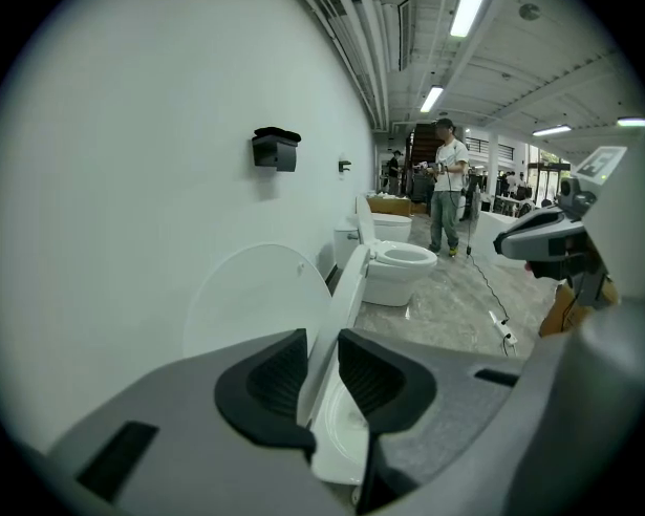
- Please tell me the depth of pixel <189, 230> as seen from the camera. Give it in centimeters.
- Maybe 35.3 centimeters.
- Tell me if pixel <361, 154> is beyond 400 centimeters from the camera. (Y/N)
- N
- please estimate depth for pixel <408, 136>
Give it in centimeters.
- Somewhere near 413.3 centimeters.
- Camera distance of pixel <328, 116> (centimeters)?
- Depth: 105.7 centimeters.
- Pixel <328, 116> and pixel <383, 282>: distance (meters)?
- About 1.416 meters, straight-line.
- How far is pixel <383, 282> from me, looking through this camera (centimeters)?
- About 111.1 centimeters from the camera.
